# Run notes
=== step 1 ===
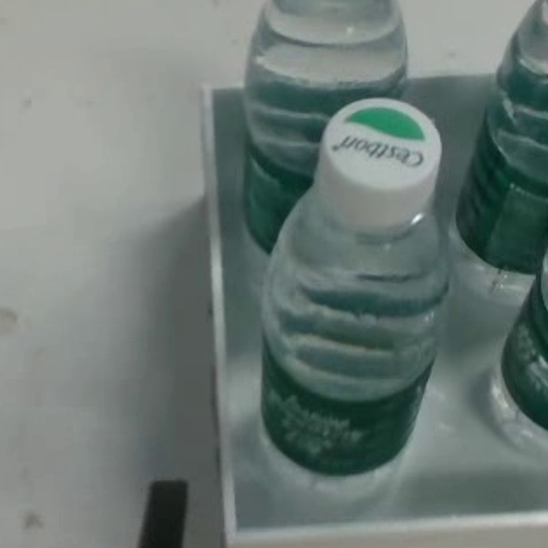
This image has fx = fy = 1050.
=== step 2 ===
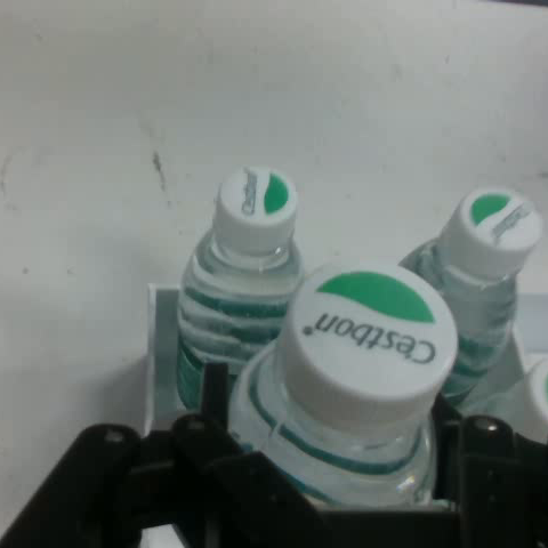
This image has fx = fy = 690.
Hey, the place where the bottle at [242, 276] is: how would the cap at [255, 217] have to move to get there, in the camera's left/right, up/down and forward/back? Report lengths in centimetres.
0.3 cm to the left, 2.3 cm down, 2.7 cm forward.
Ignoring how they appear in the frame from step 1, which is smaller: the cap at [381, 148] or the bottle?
The cap.
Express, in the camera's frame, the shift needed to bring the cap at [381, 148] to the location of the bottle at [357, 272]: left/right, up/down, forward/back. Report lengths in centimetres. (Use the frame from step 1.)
0.4 cm to the left, 3.3 cm down, 2.5 cm forward.
